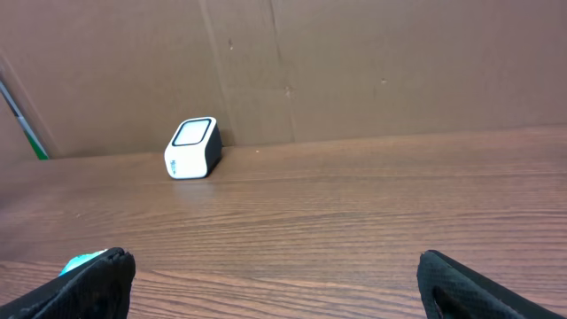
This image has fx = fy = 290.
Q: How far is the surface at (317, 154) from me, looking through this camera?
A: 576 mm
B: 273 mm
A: A
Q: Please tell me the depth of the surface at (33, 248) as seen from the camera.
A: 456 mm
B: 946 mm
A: A
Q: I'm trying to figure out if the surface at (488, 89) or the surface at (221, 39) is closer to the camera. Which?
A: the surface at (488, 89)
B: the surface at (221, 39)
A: A
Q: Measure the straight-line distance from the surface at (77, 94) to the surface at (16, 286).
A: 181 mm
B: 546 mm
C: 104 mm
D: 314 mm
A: B
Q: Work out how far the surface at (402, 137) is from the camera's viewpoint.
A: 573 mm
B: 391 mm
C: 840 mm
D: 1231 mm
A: A
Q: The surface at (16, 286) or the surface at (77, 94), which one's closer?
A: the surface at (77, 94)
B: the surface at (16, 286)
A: B
